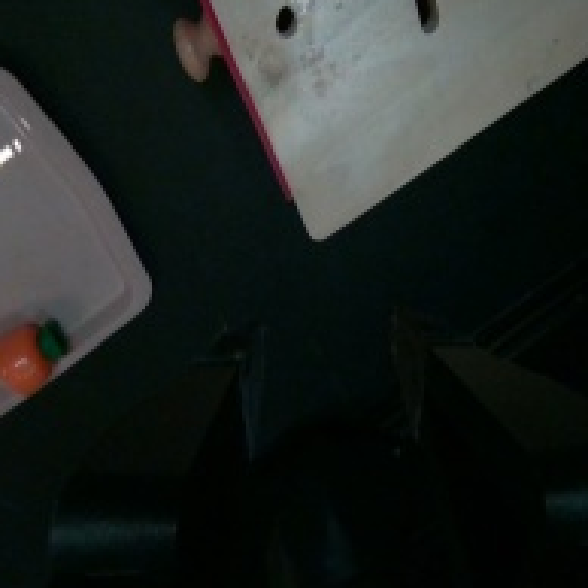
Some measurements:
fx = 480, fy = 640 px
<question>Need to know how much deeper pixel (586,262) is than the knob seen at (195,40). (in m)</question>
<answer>0.225</answer>
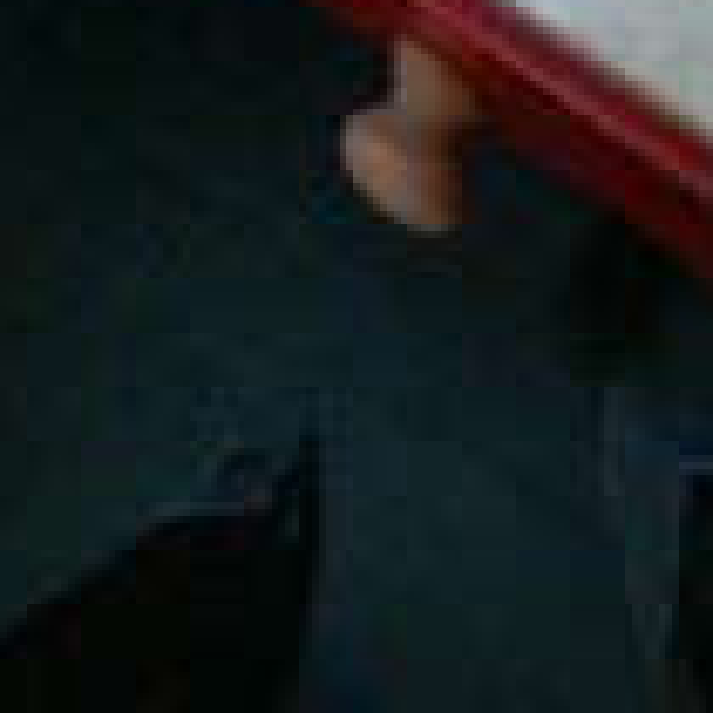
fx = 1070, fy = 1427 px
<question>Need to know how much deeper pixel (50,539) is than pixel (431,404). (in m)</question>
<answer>0.044</answer>
